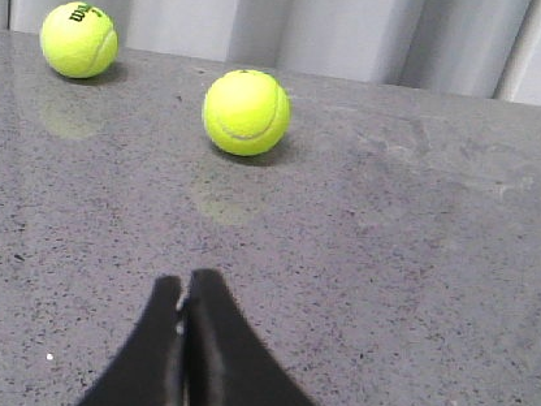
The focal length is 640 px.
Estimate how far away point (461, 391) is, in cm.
31.8
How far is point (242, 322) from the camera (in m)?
0.094
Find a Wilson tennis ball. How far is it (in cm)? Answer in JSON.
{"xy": [247, 103], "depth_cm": 47.0}
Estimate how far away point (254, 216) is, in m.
0.428
